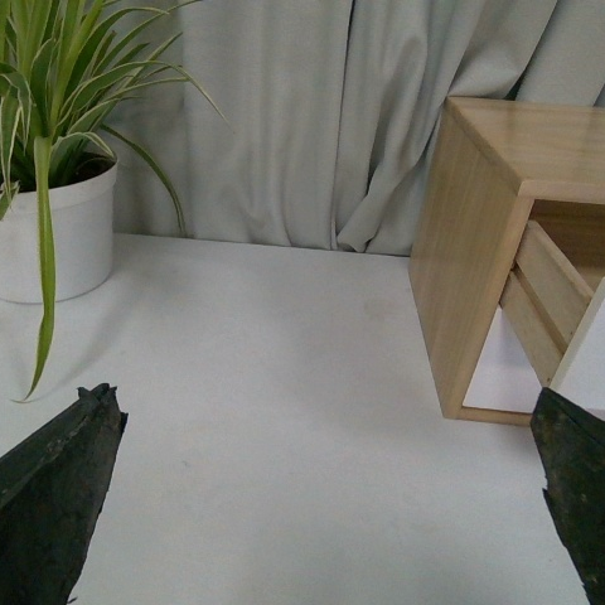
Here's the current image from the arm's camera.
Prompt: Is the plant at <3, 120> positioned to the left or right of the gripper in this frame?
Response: Left

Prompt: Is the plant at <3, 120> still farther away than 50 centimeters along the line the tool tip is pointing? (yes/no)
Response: No

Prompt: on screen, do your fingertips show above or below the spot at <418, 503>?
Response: Above

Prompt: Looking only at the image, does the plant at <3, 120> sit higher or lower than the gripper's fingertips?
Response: Higher

